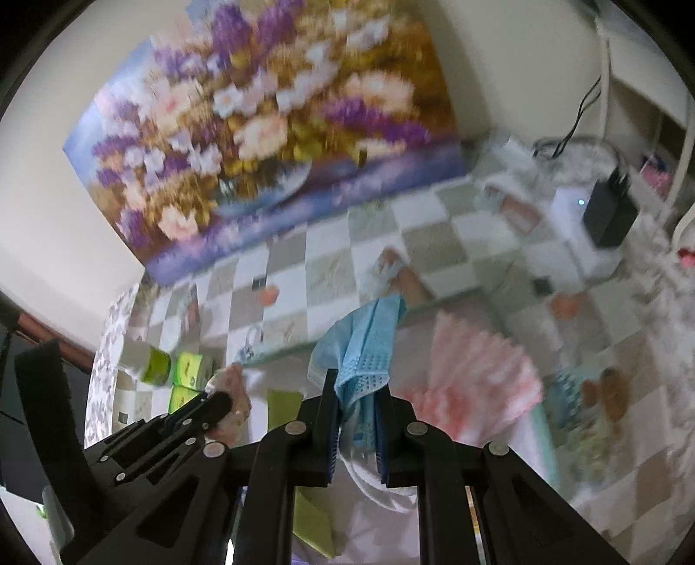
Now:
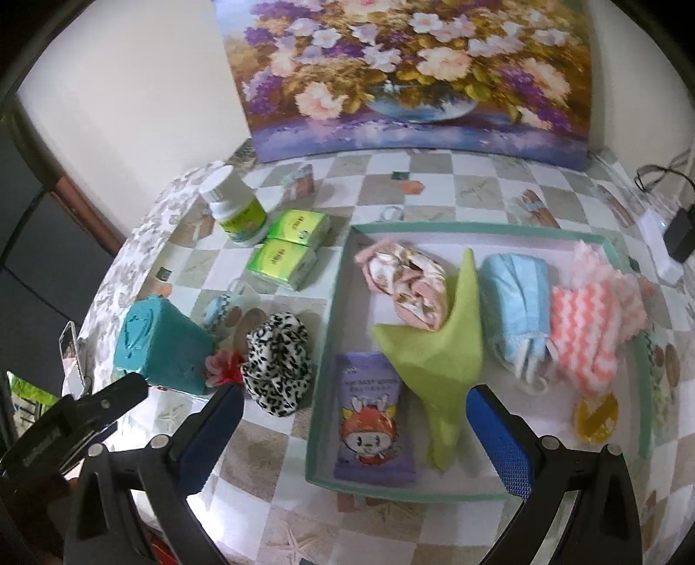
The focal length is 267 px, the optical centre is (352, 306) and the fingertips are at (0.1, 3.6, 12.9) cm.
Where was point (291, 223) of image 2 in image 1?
[183, 368]
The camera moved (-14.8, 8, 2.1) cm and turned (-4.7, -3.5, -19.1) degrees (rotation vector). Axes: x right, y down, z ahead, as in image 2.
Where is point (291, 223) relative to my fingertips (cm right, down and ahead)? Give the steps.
Same point in image 1: (183, 368)
Lens distortion: too large to triangulate
Estimated depth ≈ 29.5 cm
Right of the camera ≈ -7.1 cm
Down from the camera ≈ -9.6 cm
Offset = (right, down, depth) - fingertips = (-7.1, -9.6, 29.5) - (0.1, 3.6, 12.9) = (-7.2, -13.2, 16.6) cm
Between the fingers? no
